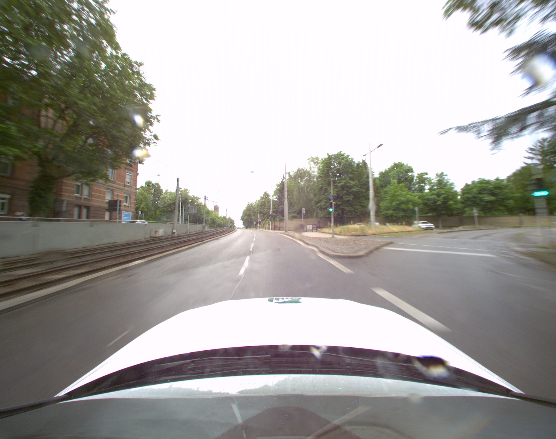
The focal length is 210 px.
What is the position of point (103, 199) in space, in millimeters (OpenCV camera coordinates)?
(-26262, -2793, 30641)

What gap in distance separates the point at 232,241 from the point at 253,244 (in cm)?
297

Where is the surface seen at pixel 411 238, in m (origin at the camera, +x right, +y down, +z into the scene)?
(8.75, 1.33, 14.09)

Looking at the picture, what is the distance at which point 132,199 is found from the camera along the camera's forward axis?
35.9 metres

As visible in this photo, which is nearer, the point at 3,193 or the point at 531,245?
the point at 531,245

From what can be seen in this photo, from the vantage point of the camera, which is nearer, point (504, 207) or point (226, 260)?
point (226, 260)

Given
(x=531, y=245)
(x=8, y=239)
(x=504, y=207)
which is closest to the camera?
(x=531, y=245)

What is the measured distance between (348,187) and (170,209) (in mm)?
53210

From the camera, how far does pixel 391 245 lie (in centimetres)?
1103

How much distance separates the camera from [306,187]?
44.6 m

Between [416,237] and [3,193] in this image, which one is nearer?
[416,237]

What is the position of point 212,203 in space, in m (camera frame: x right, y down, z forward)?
(-15.06, -3.26, 45.39)

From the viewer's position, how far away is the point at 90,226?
1455 cm

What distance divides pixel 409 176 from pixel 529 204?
972 inches

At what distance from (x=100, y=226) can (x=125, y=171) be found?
962 inches

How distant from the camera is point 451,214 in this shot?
36.2 metres

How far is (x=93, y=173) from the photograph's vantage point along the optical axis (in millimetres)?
21674

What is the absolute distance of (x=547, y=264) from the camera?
6.20m

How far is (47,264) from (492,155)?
21.6 meters

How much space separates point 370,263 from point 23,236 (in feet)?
53.9

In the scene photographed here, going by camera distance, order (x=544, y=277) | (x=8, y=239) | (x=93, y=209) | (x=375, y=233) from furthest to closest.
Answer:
1. (x=93, y=209)
2. (x=375, y=233)
3. (x=8, y=239)
4. (x=544, y=277)

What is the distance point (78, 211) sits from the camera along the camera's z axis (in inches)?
1076

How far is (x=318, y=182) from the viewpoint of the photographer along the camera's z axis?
4454 centimetres
